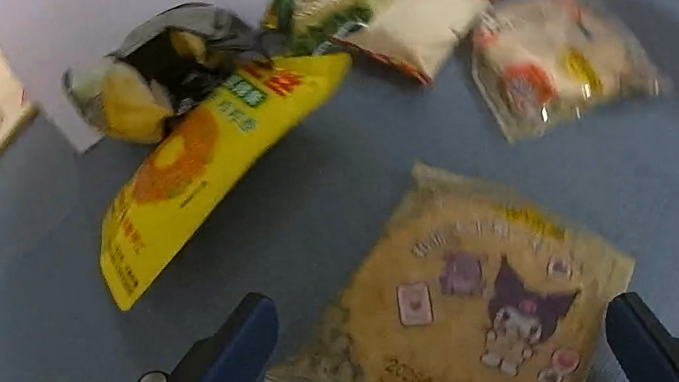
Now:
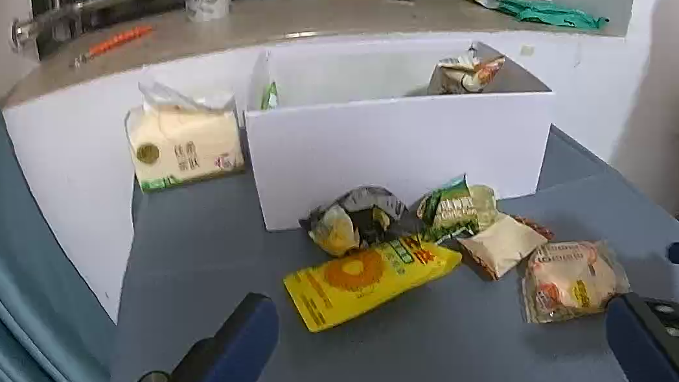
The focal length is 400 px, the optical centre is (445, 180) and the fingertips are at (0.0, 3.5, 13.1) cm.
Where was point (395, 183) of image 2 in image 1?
out of view
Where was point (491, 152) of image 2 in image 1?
out of view
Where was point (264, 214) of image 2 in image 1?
[67, 134]
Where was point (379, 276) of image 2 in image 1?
[212, 149]
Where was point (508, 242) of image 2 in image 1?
[427, 16]
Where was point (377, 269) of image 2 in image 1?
[207, 139]
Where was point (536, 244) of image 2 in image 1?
[475, 10]
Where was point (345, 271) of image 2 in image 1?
[158, 165]
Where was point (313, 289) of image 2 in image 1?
[120, 225]
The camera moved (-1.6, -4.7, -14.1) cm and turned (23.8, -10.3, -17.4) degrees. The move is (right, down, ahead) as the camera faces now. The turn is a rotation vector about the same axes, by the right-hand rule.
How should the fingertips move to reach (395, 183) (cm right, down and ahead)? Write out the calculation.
In image 1: out of view, so can't triangulate
Depth ≈ 36.4 cm
Right of the camera = (x − centre x) × depth / focal length = (395 − 445) × 36.4 / 400 = -4.5 cm
Down from the camera = (y − centre y) × depth / focal length = (183 − 180) × 36.4 / 400 = 0.3 cm
Offset = (right, down, depth) − fingertips = (-4.5, 0.3, 36.4) − (0.0, 3.5, 13.1) = (-4.5, -3.2, 23.3) cm
Between the fingers? no
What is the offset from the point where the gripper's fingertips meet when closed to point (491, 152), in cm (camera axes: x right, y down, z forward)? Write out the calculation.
In image 1: out of view, so can't triangulate
Depth ≈ 38.1 cm
Right of the camera = (x − centre x) × depth / focal length = (491 − 445) × 38.1 / 400 = 4.4 cm
Down from the camera = (y − centre y) × depth / focal length = (152 − 180) × 38.1 / 400 = -2.7 cm
Offset = (right, down, depth) − fingertips = (4.4, -2.7, 38.1) − (0.0, 3.5, 13.1) = (4.4, -6.2, 25.0) cm
Between the fingers? no
